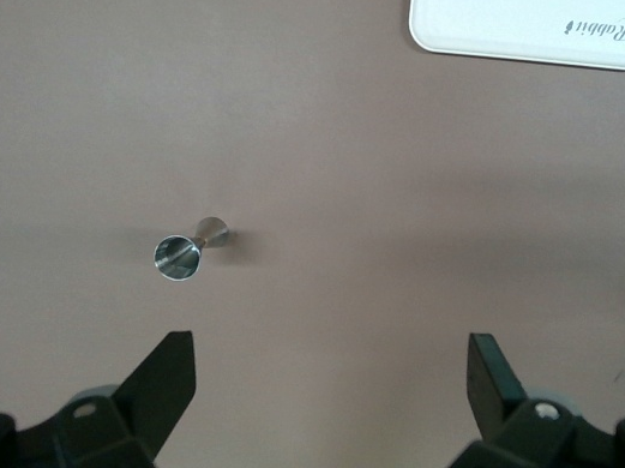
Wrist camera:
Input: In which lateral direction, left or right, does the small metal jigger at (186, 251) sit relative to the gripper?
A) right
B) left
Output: B) left
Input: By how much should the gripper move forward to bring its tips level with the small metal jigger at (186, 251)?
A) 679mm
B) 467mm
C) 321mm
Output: C) 321mm
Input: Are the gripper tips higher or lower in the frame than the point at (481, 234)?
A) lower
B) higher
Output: A) lower
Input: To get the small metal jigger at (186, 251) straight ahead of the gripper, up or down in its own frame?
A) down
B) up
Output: A) down
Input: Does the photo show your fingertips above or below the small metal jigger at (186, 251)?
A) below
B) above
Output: A) below
